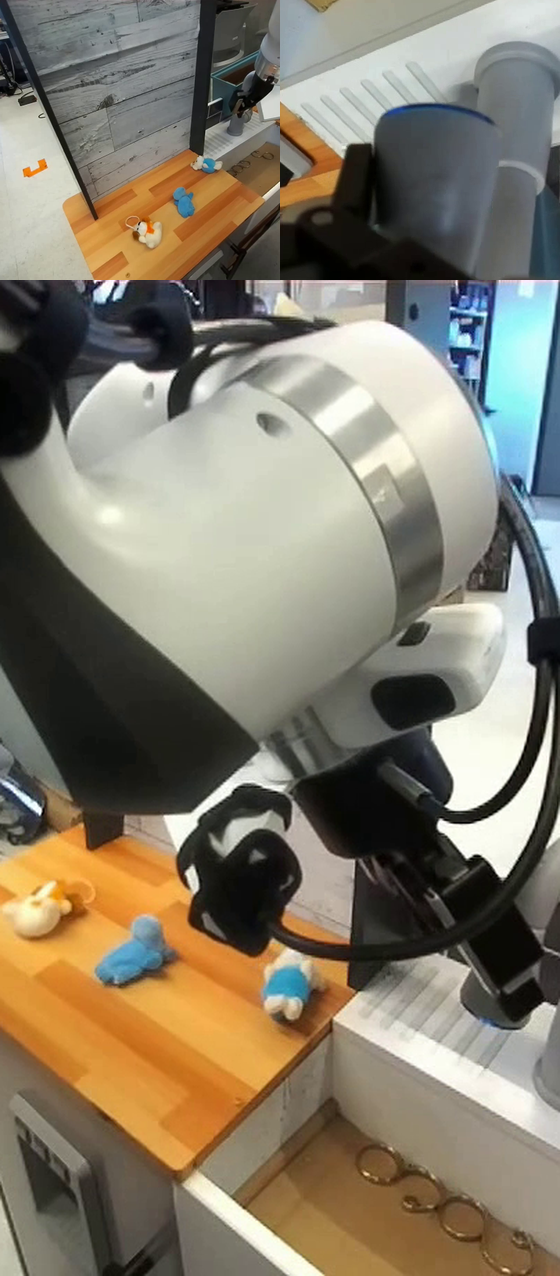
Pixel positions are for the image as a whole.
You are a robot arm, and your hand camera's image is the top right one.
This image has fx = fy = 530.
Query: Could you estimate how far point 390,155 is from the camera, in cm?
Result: 14.9 centimetres
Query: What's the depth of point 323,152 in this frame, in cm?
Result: 43.1 centimetres
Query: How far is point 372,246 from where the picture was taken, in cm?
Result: 9.9 centimetres
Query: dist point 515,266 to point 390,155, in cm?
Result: 11.0 centimetres
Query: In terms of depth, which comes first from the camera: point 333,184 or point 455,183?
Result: point 455,183
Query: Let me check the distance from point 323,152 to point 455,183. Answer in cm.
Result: 29.9 centimetres
